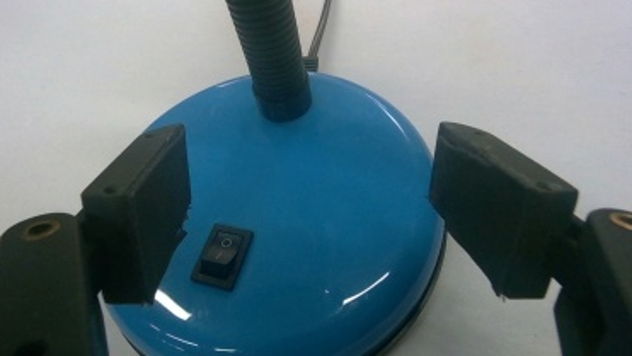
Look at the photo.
Side to side, the width of the black rocker switch at (225, 249) is about 1.4 cm.
The camera depth at the black rocker switch at (225, 249) is 12.1 cm.
